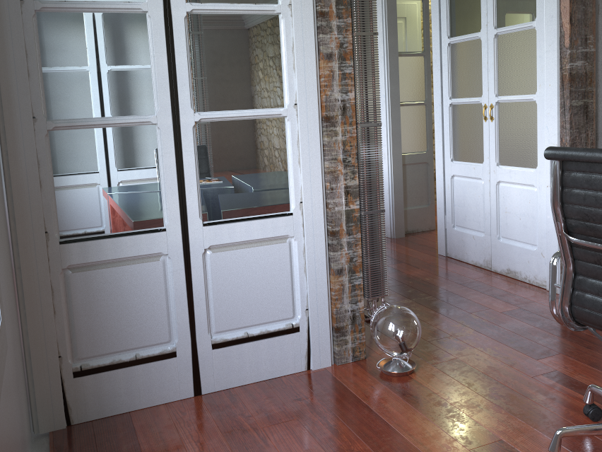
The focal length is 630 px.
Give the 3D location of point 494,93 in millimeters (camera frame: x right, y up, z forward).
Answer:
(1261, 861, 4008)

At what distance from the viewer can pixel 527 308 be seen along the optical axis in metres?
3.52

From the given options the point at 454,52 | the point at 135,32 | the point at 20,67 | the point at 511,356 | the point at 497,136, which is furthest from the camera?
the point at 454,52

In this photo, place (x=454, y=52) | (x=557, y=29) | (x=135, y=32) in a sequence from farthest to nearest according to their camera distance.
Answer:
(x=454, y=52) → (x=557, y=29) → (x=135, y=32)

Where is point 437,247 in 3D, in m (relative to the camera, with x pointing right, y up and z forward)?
(1.11, -0.17, 5.08)

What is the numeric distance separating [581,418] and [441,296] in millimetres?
1541

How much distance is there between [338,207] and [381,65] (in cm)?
284

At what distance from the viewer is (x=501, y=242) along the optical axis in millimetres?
4153

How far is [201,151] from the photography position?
2.55 meters

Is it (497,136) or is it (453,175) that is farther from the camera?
(453,175)

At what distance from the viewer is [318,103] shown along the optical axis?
2.70m

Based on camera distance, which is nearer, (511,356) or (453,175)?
(511,356)

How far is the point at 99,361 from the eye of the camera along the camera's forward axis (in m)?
2.53

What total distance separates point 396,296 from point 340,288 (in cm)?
110

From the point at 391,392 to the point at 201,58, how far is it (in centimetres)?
157

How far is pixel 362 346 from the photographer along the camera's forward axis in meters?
2.95

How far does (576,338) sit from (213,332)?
1.75 metres

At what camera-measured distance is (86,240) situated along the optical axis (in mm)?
2426

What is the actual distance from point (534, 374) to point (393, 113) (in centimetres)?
306

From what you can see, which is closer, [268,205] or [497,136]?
[268,205]

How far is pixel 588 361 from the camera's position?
279 cm

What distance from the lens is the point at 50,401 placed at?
2.46 m

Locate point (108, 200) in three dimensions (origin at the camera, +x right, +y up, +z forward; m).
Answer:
(-0.75, 0.10, 2.45)
